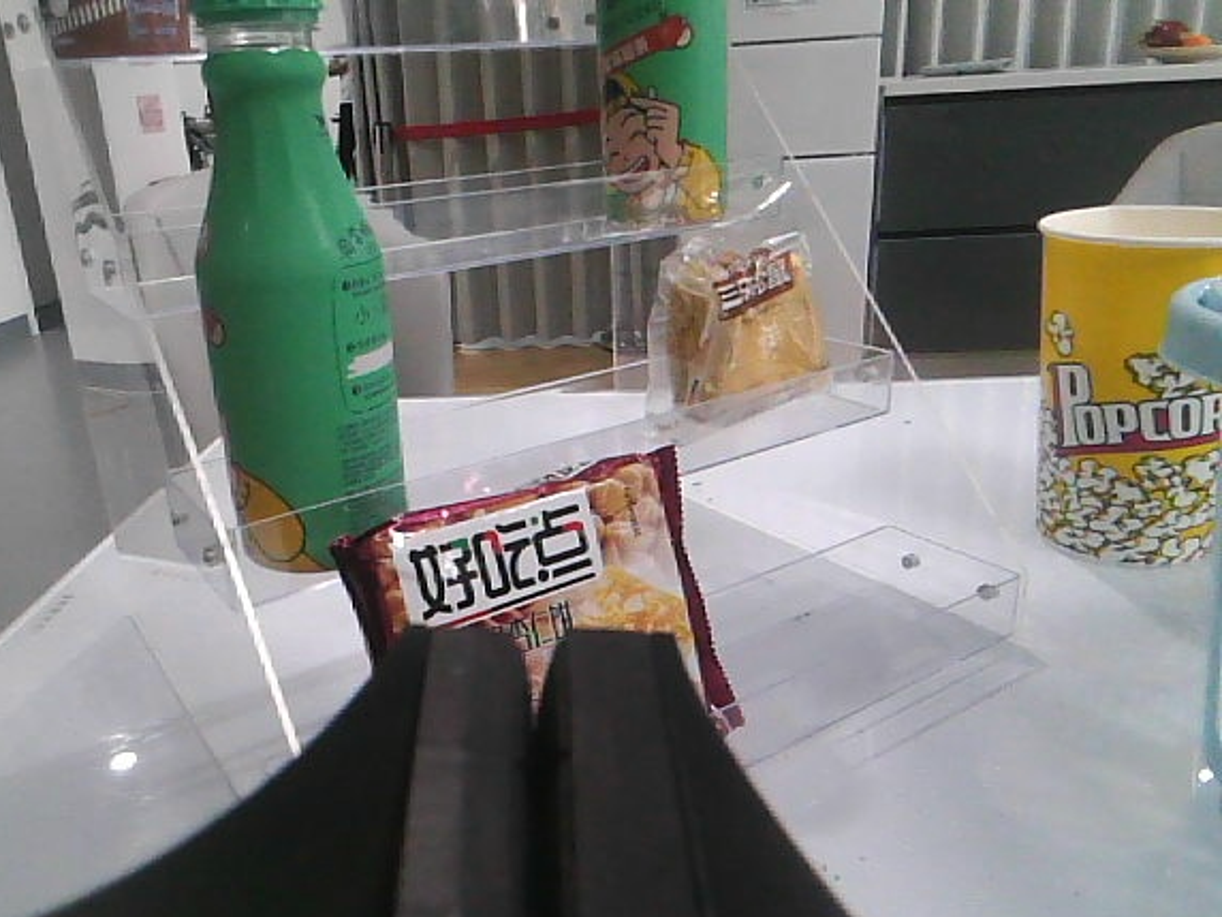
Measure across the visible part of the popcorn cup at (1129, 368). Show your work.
True span ≈ 19.8 cm
Edges: (1128, 563), (1131, 206)
Span in pixels = √((1131 − 1128)² + (563 − 206)²) = 357 px
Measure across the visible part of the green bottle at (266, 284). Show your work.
True span ≈ 6.5 cm
Edges: (196, 294), (383, 269)
Span in pixels = √((383 − 196)² + (294 − 269)²) = 189 px
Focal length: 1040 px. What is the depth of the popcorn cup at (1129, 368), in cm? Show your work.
Depth = focal length × true span / span in pixels = 1040 × 19.8 / 357 = 57.7 cm
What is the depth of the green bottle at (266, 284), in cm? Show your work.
Depth = focal length × true span / span in pixels = 1040 × 6.5 / 189 = 35.8 cm
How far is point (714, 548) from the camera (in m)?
0.63
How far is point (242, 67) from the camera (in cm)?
33.9
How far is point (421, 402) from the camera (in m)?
0.96
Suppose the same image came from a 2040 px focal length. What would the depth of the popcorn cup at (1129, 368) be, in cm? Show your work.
Depth = focal length × true span / span in pixels = 2040 × 19.8 / 357 = 113.1 cm
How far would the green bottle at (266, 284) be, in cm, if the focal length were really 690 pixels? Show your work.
Depth = focal length × true span / span in pixels = 690 × 6.5 / 189 = 23.7 cm
